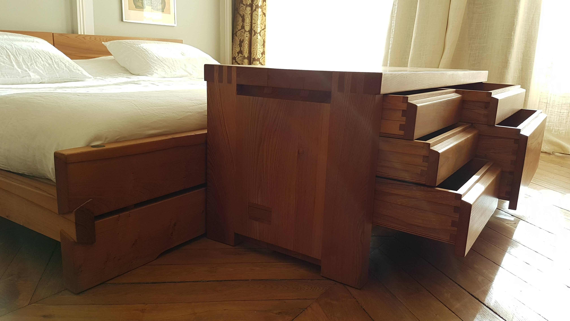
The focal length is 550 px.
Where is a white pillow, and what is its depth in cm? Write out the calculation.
Pixel: (160, 58)
Endpoints: (103, 43), (218, 63)
Span in pixels = sqrt((218 - 103)**2 + (63 - 43)**2) = 117 px
Actual span ~ 73.9 cm
Depth = focal length * actual span / span in pixels = 550 * 73.9 / 117 = 347.4 cm
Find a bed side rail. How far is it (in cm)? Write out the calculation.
Pixel: (129, 171)
Endpoints: (56, 187), (205, 155)
Span in pixels = sqrt((205 - 56)**2 + (187 - 155)**2) = 152 px
Actual span ~ 48.5 cm
Depth = focal length * actual span / span in pixels = 550 * 48.5 / 152 = 175.5 cm
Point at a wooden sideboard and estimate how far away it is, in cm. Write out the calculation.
Pixel: (362, 159)
Endpoints: (209, 165), (540, 147)
Span in pixels = sqrt((540 - 209)**2 + (165 - 147)**2) = 331 px
Actual span ~ 108.1 cm
Depth = focal length * actual span / span in pixels = 550 * 108.1 / 331 = 179.6 cm
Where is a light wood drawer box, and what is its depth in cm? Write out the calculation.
Pixel: (441, 205)
Endpoints: (373, 214), (496, 197)
Span in pixels = sqrt((496 - 373)**2 + (214 - 197)**2) = 124 px
Actual span ~ 37.3 cm
Depth = focal length * actual span / span in pixels = 550 * 37.3 / 124 = 165.4 cm
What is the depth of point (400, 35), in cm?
422.8
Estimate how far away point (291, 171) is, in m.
1.805
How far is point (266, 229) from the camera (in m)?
1.900
